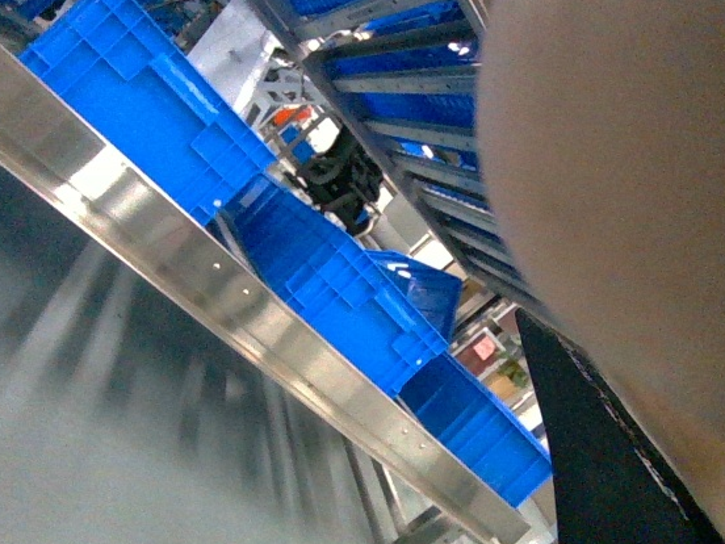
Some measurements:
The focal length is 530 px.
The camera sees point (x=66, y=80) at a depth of 65.7 cm.
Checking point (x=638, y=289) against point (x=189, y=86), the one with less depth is point (x=638, y=289).
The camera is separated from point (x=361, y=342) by 91.0 cm.
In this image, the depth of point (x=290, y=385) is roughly 77.6 cm.
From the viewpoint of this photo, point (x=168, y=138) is 73.1 cm away.
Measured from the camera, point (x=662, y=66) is 4.3 cm away.
